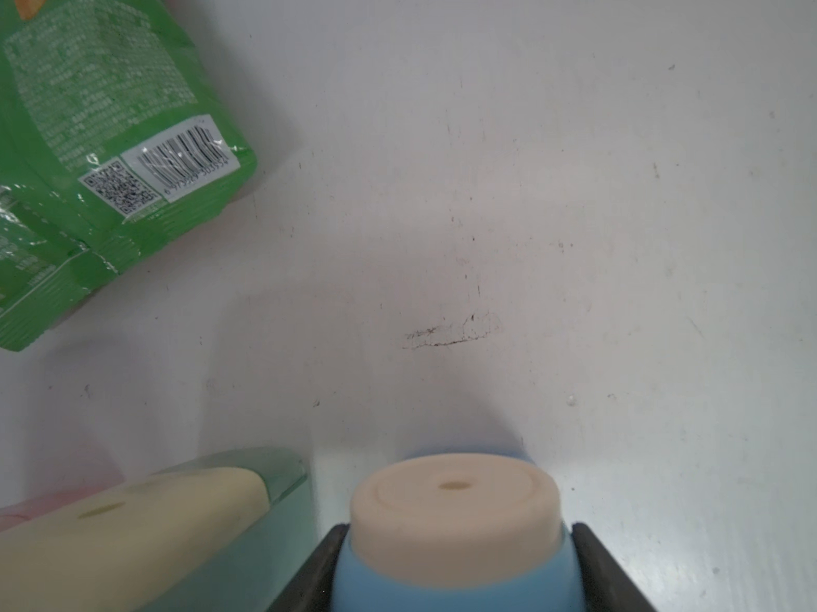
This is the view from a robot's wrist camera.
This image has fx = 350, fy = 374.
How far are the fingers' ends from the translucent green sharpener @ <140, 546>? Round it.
7 cm.
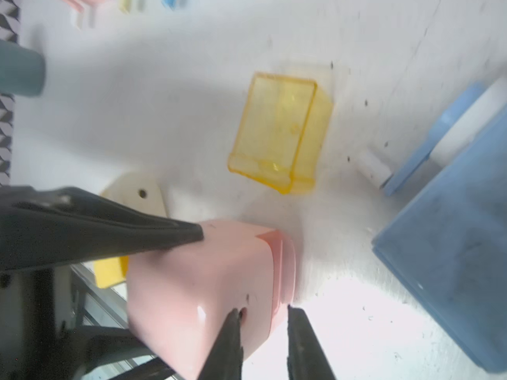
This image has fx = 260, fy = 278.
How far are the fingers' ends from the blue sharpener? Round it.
8 cm.
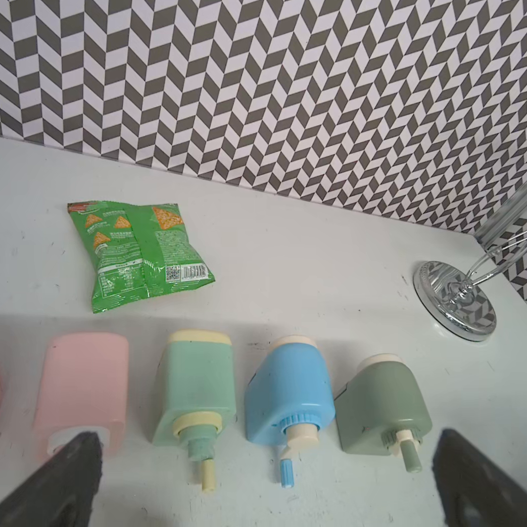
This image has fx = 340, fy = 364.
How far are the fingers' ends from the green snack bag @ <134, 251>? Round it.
30 cm.
